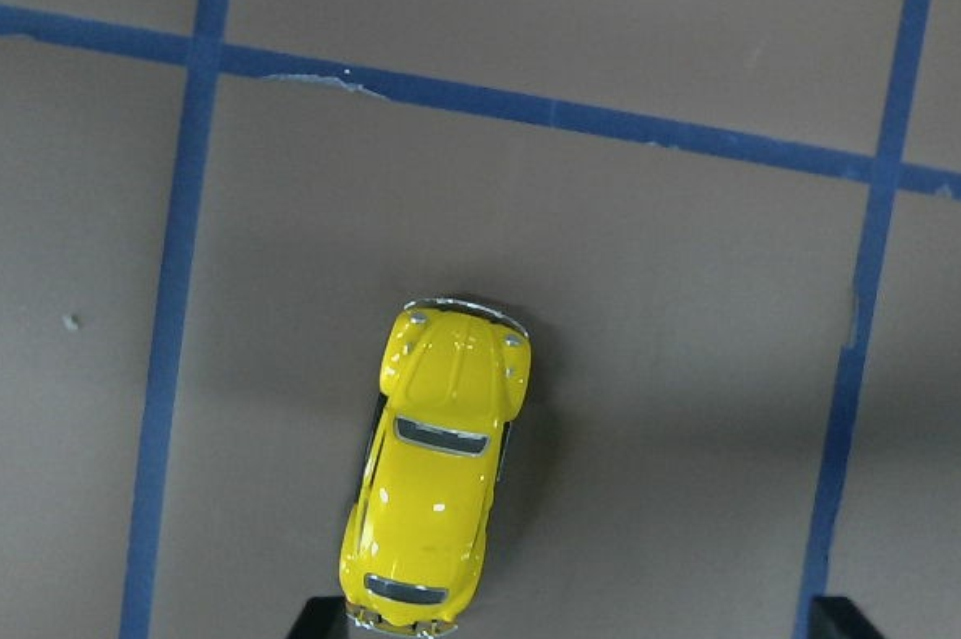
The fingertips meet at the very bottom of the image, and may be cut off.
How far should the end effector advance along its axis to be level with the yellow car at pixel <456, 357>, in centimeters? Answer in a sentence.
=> Depth-wise, along the approach, the yellow car at pixel <456, 357> lies in front of the fingers by 6.8 centimeters.
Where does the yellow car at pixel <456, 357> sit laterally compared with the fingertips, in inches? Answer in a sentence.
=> To line the gripper up with the yellow car at pixel <456, 357>, it needs to move 1.2 inches left.
